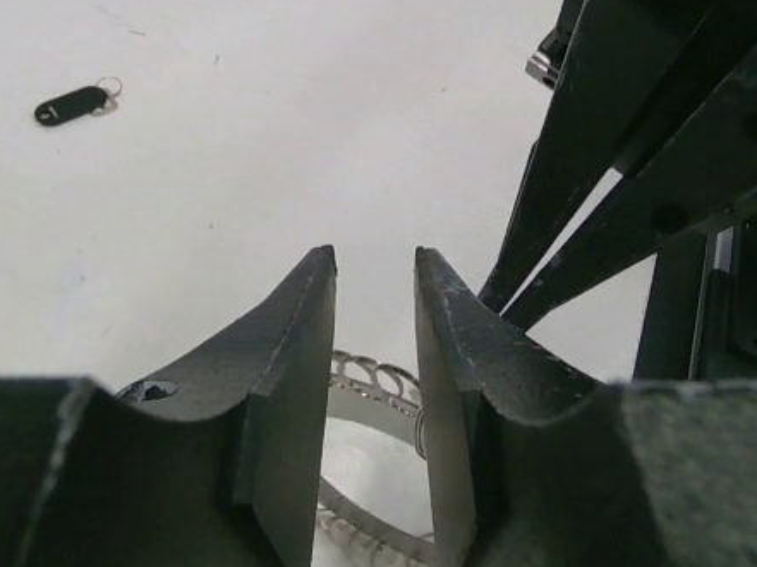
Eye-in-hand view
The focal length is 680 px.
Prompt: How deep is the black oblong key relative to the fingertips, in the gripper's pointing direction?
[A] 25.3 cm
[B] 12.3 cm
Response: [A]

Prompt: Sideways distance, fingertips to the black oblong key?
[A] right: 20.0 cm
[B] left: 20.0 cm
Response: [B]

